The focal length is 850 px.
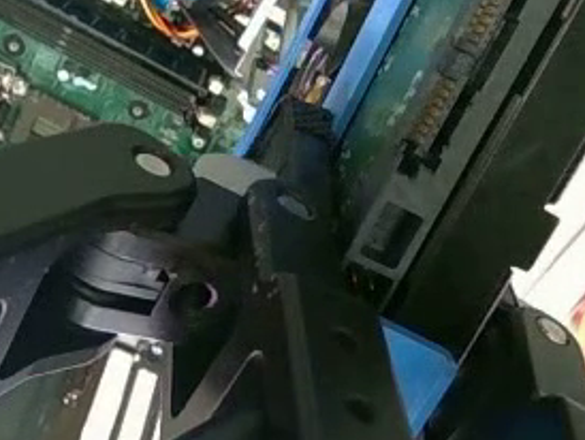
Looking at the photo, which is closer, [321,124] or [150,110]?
[321,124]

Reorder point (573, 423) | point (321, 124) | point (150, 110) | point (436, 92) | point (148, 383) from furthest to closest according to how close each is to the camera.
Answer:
point (148, 383), point (150, 110), point (321, 124), point (436, 92), point (573, 423)

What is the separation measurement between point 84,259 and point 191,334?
1.7 centimetres

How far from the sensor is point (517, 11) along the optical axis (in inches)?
4.37

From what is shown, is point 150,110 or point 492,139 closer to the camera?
point 492,139

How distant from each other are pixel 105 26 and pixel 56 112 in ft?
0.232

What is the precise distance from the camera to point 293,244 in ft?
0.369

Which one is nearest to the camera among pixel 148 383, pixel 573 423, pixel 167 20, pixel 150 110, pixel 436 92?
pixel 573 423

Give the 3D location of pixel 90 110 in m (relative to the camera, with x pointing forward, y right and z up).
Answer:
(0.488, -0.115, 0.062)

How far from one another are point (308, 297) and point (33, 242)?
30 millimetres

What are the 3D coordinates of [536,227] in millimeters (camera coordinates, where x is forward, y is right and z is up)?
(119, 34, -1)

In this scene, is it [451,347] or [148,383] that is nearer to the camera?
[451,347]

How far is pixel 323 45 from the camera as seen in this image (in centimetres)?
20.0

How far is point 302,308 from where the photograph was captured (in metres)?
0.092

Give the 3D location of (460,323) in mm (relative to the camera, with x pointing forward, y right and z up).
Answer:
(122, 24, -15)

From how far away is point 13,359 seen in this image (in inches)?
4.14

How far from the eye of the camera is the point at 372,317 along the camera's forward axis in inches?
3.81

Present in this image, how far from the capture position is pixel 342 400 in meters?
0.080

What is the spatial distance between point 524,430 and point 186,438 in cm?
4.7

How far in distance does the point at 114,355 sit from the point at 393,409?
1.668 feet

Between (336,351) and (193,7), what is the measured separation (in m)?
0.329

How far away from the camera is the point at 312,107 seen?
16.4cm

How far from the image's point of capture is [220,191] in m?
0.122
